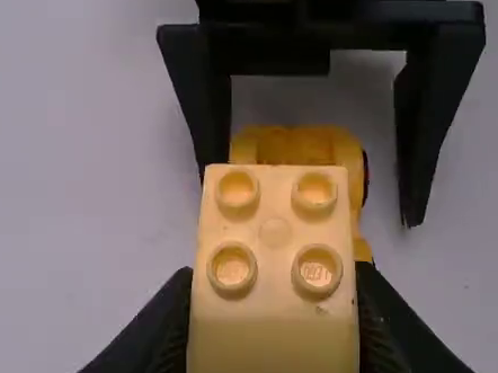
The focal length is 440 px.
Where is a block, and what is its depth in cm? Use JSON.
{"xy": [275, 320], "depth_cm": 8.1}
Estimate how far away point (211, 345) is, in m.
0.08
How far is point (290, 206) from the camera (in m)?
0.09
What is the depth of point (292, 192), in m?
0.09
